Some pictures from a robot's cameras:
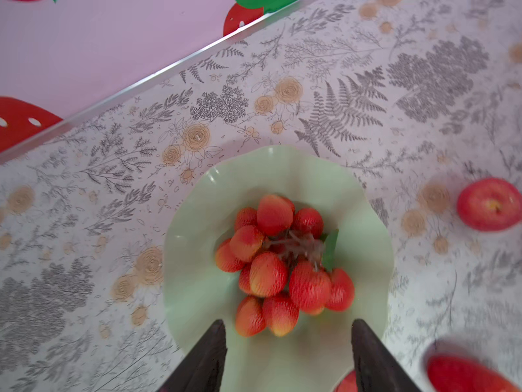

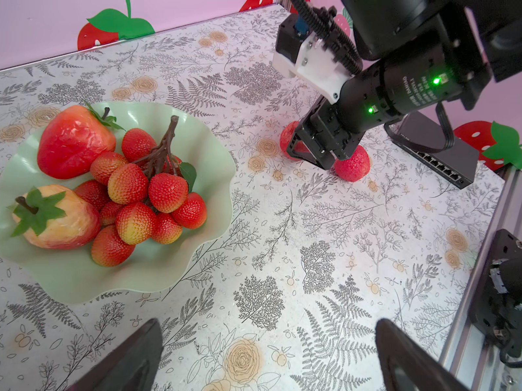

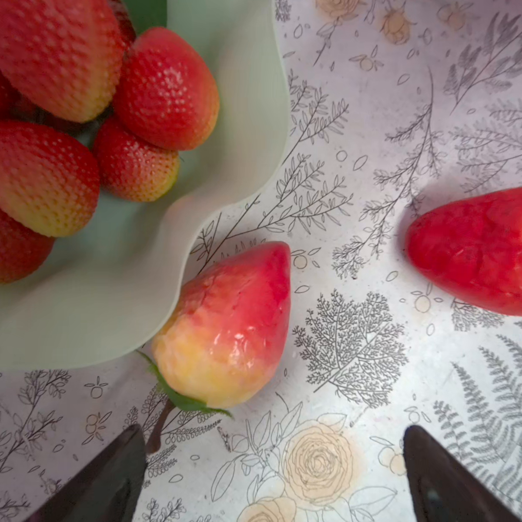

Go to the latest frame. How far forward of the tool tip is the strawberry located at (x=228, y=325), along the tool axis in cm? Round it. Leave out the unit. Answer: 2
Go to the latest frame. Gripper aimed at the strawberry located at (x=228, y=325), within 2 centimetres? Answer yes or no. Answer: no
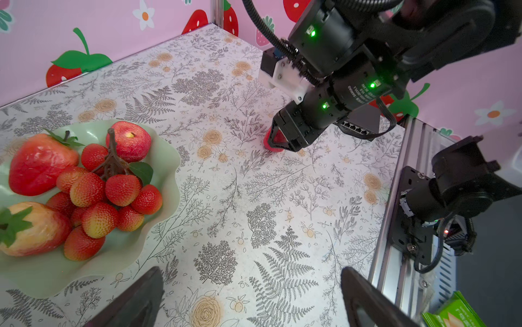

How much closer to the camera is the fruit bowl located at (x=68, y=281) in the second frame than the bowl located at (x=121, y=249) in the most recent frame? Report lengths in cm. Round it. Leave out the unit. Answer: 5
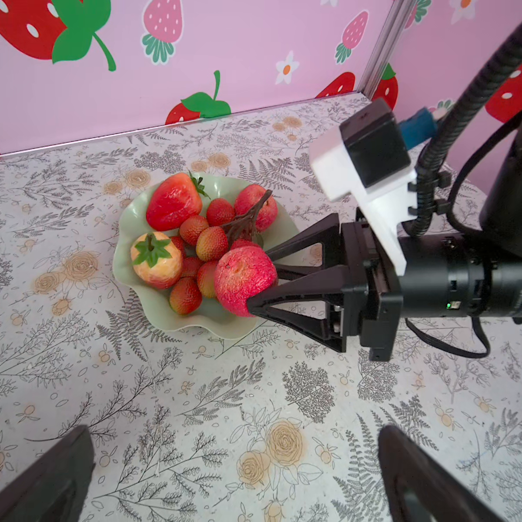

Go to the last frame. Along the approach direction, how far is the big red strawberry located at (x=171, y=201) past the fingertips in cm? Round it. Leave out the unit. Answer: 29
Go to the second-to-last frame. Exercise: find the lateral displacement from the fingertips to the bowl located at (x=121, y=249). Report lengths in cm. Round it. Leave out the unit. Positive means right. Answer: -18
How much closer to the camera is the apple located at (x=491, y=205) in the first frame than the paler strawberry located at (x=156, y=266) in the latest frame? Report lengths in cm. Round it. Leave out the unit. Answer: 8
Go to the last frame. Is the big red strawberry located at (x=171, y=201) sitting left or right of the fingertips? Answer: left
